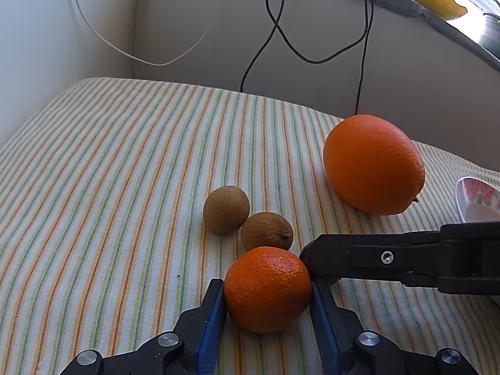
### depth of the striped cloth at 79,242
(Unit: centimeters)
12.2 cm

### Please work out how wide the small orange fruit at 267,285 is. (Unit: centimeters)
3.7 cm

### Compare the depth of the small orange fruit at 267,285 and the large orange at 373,164. Which is farther?
the large orange

